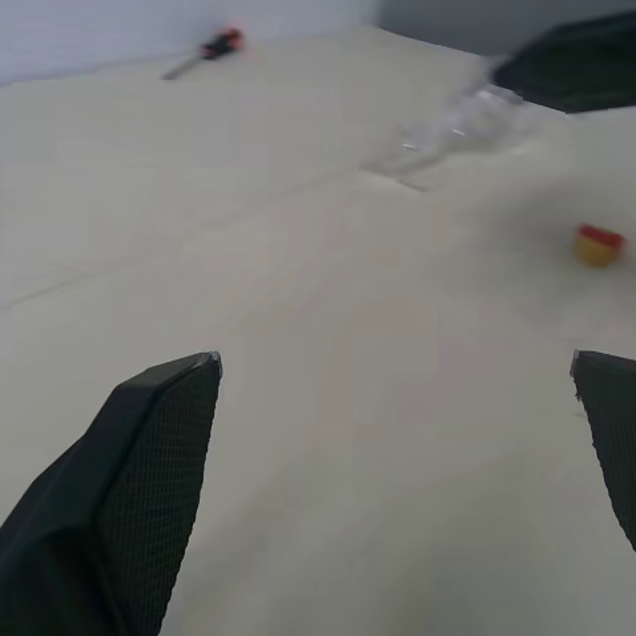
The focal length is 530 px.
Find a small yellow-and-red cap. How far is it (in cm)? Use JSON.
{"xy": [599, 245], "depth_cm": 31.1}
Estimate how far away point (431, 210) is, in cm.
36.5
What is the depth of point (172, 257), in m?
0.307
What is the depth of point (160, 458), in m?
0.072
